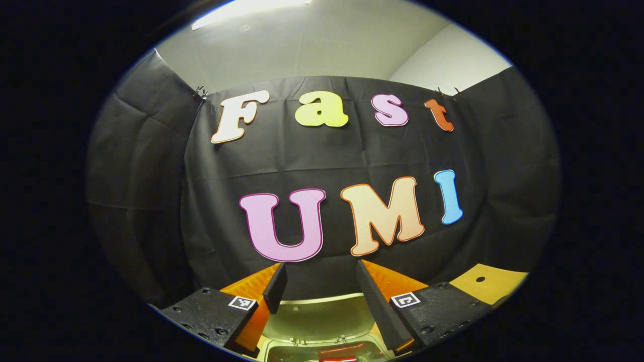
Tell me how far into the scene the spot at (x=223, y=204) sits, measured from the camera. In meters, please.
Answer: Approx. 0.498 meters
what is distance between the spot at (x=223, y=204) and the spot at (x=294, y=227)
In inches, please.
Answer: Approx. 10.9 inches
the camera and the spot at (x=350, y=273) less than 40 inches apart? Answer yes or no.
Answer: Yes
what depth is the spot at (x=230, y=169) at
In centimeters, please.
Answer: Approx. 52.4 centimeters
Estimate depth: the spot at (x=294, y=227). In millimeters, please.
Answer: Approx. 502 millimeters
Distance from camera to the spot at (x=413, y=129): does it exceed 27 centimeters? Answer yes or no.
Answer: Yes
